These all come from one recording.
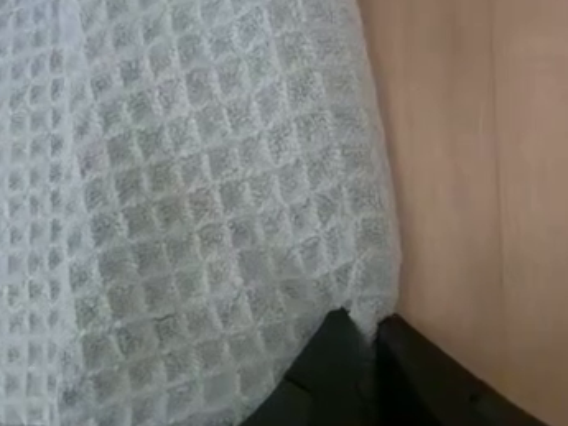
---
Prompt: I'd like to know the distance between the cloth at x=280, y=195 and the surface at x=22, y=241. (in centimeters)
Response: 6.7 cm

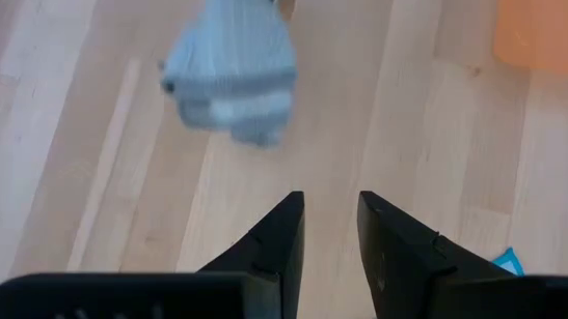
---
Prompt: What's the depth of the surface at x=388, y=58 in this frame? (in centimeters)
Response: 31.2 cm

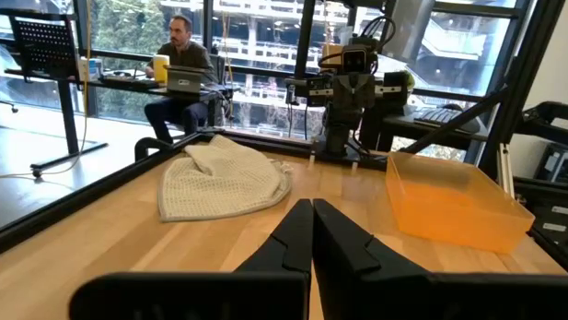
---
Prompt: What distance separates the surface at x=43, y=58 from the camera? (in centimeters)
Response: 220.1 cm

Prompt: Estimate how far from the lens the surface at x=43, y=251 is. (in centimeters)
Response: 34.3 cm

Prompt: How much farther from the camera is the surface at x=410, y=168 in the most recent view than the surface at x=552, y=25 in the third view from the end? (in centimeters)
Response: 59.3 cm

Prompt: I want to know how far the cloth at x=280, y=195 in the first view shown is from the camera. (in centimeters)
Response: 10.2 cm

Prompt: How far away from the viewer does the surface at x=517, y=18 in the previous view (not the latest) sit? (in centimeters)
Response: 31.2 cm

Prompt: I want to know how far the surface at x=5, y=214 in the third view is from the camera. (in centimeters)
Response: 195.9 cm

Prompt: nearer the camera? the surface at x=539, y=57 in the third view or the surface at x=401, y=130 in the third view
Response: The surface at x=539, y=57 in the third view

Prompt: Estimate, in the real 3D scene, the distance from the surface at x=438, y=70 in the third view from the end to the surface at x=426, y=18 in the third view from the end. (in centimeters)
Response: 1.1 cm

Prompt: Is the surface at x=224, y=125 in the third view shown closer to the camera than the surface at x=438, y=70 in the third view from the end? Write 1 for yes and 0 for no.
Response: 0

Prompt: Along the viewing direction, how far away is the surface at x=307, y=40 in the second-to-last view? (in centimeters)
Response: 31.7 cm

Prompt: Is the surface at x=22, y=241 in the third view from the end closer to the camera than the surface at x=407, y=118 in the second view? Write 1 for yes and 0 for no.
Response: 1

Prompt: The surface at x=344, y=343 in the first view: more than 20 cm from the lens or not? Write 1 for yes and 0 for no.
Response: 0

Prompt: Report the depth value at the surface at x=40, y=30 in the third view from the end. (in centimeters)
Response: 13.3 cm

